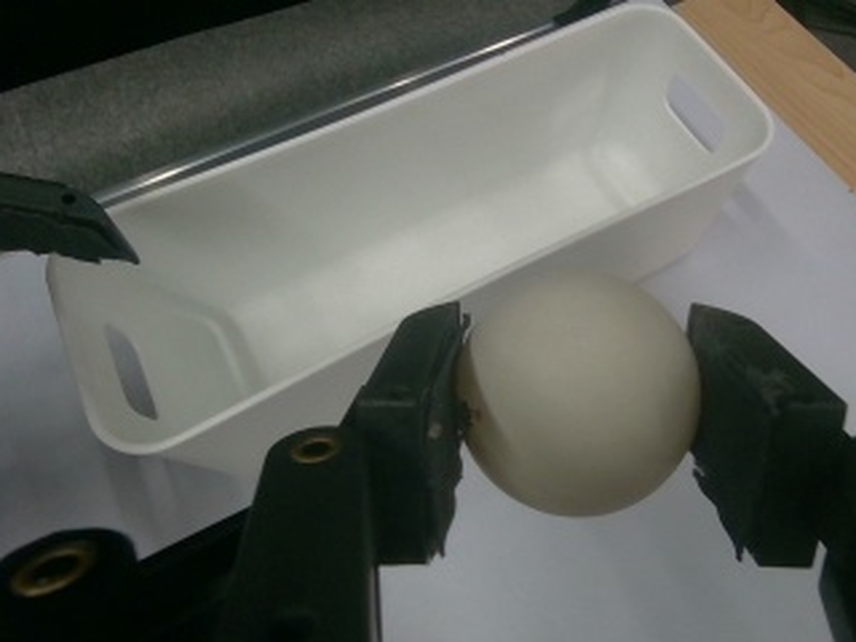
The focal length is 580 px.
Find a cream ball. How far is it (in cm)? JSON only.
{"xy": [579, 394], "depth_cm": 8.1}
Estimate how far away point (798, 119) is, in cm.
39.6
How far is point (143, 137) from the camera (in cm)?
114.8
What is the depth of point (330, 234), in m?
0.285
